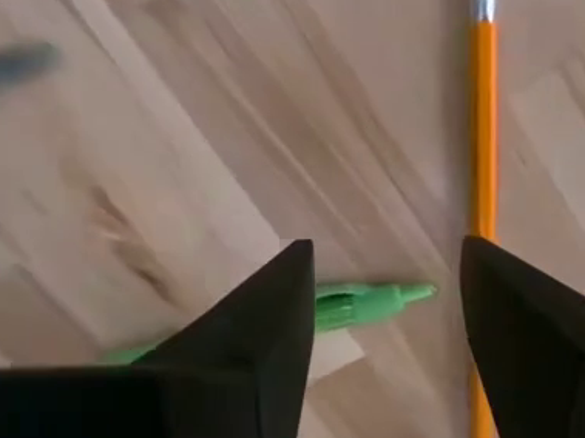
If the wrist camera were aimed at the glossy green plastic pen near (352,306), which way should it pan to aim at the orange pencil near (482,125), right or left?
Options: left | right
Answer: right
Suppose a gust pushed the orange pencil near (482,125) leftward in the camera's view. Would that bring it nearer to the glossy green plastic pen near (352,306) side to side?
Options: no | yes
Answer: yes
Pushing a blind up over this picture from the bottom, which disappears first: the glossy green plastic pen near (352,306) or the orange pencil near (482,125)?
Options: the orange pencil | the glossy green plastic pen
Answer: the glossy green plastic pen
